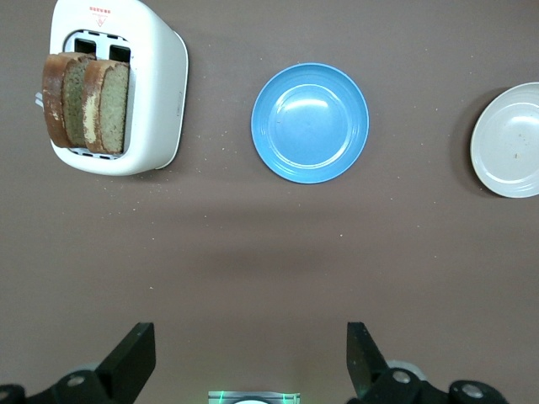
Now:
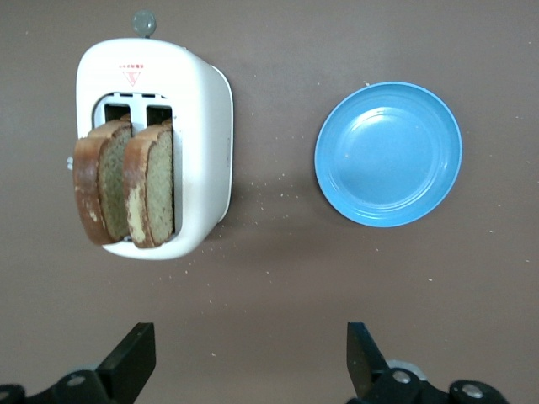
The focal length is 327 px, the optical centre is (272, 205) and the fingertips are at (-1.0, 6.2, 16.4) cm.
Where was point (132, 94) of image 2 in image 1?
[99, 34]
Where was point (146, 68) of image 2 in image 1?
[112, 14]
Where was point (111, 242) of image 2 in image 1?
[68, 145]
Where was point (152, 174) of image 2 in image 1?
[107, 92]
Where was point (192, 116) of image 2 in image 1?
[146, 57]
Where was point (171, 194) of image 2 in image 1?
[123, 119]
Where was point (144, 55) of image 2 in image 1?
[111, 3]
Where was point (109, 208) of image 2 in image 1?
[69, 114]
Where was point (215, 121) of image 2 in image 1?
[166, 69]
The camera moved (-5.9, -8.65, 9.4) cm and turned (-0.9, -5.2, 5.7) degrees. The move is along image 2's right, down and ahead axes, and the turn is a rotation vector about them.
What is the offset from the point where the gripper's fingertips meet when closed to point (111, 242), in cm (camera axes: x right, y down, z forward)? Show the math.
Match in image 1: (68, 145)
Lens distortion: small
With the camera's turn undone = (68, 145) rotated by (0.9, 5.2, -5.7) degrees = (102, 161)
Disparity in y = 161 - 242 = -81 px
Pixels from centre = 161 - 205 = -44 px
Depth = (focal length * move down - pixels from centre * move ahead) / disparity = (327 * (-8.65) - (-44) * 9.4) / (-81) = (-2828.55 - (-413.6)) / (-81) = -2414.95 / (-81) = 29.8 cm
Right of the camera = (x - centre x) * depth / focal length = (111 - 272) * 29.8 / 327 = -14.7 cm
Down from the camera = (y - centre y) * depth / focal length = (242 - 205) * 29.8 / 327 = 3.4 cm
From the fingertips = (right, down, depth) - fingertips = (-14.7, 3.4, 29.8) - (-1.0, 6.2, 16.4) = (-13.7, -2.8, 13.4) cm
Between the fingers? no
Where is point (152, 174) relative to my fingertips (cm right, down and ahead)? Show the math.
Match in image 1: (107, 92)
Lens distortion: small
With the camera's turn undone = (107, 92) rotated by (0.9, 5.2, -5.7) degrees = (132, 106)
Disparity in y = 106 - 174 = -68 px
Pixels from centre = 106 - 205 = -99 px
Depth = (focal length * move down - pixels from centre * move ahead) / disparity = (327 * (-8.65) - (-99) * 9.4) / (-68) = (-2828.55 - (-930.6)) / (-68) = -1897.95 / (-68) = 27.9 cm
Right of the camera = (x - centre x) * depth / focal length = (152 - 272) * 27.9 / 327 = -10.2 cm
Down from the camera = (y - centre y) * depth / focal length = (174 - 205) * 27.9 / 327 = -2.6 cm
From the fingertips = (right, down, depth) - fingertips = (-10.2, -2.6, 27.9) - (-1.0, 6.2, 16.4) = (-9.2, -8.8, 11.5) cm
Between the fingers? no
